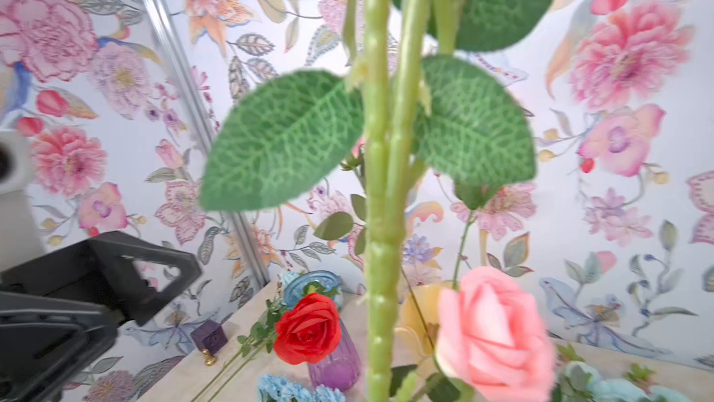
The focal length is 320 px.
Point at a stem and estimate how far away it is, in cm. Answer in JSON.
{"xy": [470, 220], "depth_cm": 62.0}
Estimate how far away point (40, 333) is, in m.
0.169
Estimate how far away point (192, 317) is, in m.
0.897
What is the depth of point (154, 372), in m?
0.814
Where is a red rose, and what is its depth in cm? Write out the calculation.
Position in the image: (310, 324)
Edge pixels: (279, 357), (336, 308)
Size in pixels = sqrt((336 - 279)**2 + (357 - 308)**2) = 75 px
Actual size ~ 8.4 cm
Distance = focal length * actual size / size in pixels = 320 * 8.4 / 75 = 35.8 cm
